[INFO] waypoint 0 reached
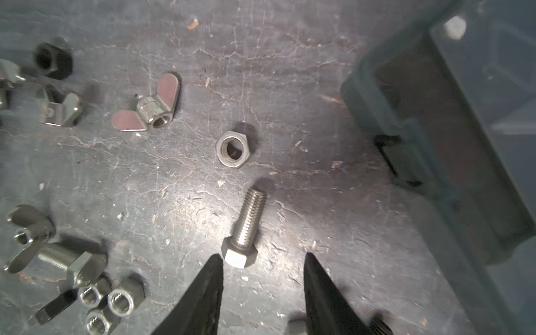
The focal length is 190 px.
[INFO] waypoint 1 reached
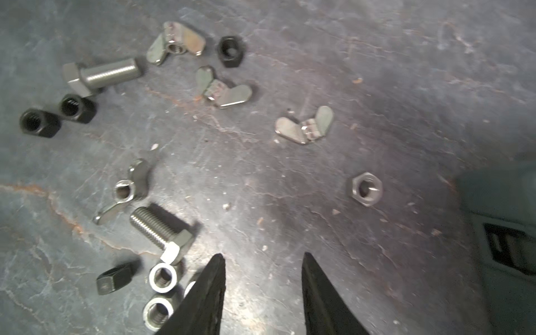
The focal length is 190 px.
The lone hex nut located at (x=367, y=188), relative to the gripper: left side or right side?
Right.
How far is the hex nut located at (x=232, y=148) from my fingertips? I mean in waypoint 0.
0.079 m.
